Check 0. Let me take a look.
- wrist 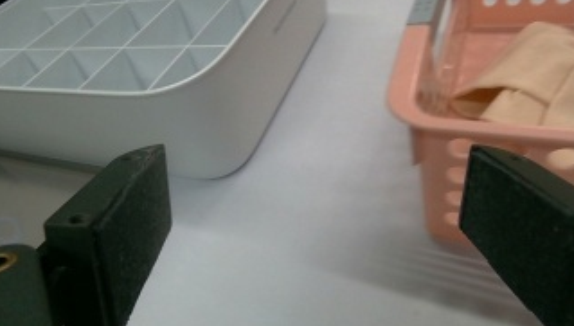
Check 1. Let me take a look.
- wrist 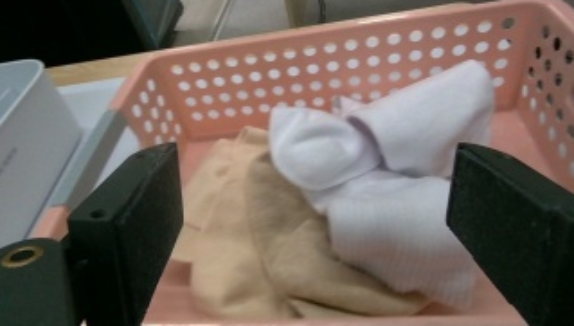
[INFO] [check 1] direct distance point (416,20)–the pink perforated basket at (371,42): 3 centimetres
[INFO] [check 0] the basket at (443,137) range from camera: 13 centimetres
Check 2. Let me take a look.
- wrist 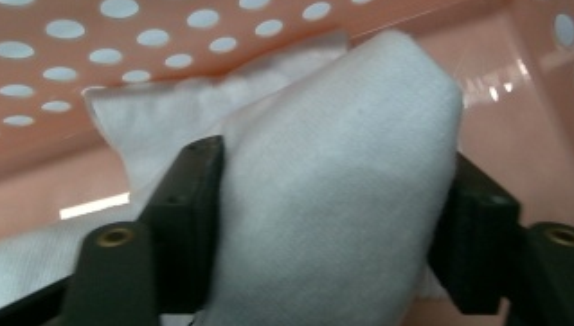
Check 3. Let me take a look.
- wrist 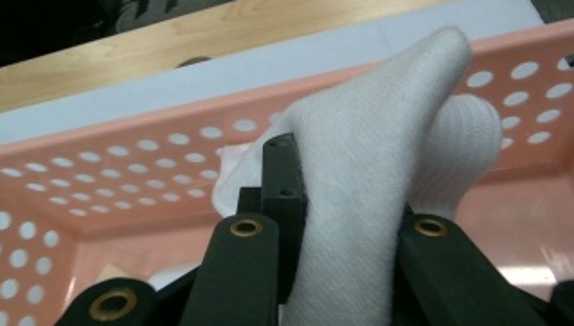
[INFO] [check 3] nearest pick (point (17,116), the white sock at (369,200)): The white sock at (369,200)
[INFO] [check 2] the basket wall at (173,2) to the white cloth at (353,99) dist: 5 centimetres
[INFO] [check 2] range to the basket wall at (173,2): 9 centimetres
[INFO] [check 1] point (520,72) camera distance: 28 centimetres
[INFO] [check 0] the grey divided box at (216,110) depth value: 21 centimetres
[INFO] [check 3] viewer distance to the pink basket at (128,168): 18 centimetres
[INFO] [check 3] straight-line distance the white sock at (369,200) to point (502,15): 22 centimetres
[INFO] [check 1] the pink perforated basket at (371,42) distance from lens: 28 centimetres
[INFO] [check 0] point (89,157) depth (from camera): 28 centimetres
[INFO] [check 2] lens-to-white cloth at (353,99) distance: 7 centimetres
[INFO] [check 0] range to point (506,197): 8 centimetres
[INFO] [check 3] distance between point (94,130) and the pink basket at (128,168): 3 centimetres
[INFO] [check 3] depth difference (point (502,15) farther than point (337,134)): 15 centimetres
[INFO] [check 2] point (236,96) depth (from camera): 12 centimetres
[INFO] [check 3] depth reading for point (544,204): 18 centimetres
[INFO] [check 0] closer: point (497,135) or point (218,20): Point (497,135)
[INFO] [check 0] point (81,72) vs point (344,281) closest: Point (344,281)
